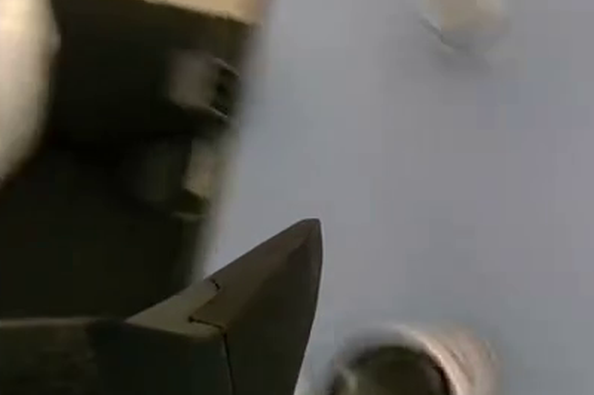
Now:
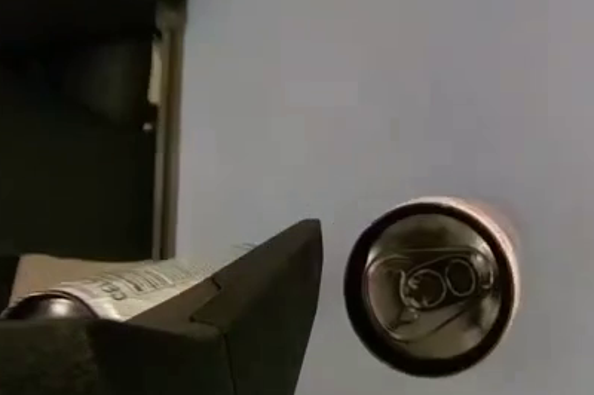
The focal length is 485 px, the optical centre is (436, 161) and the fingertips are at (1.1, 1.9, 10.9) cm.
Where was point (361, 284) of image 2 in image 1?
out of view
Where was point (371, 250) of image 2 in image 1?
[352, 376]
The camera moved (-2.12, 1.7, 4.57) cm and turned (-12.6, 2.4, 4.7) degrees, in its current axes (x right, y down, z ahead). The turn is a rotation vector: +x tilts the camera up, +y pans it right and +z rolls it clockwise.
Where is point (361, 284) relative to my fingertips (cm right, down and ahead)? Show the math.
Same point in image 1: out of view, so can't triangulate
Depth by eye ≈ 15.7 cm
Right of the camera = (x − centre x) × depth / focal length = (361 − 436) × 15.7 / 485 = -2.4 cm
Down from the camera = (y − centre y) × depth / focal length = (284 − 161) × 15.7 / 485 = 4.0 cm
Offset = (right, down, depth) − fingertips = (-2.4, 4.0, 15.7) − (1.1, 1.9, 10.9) = (-3.5, 2.1, 4.8) cm
Between the fingers? no
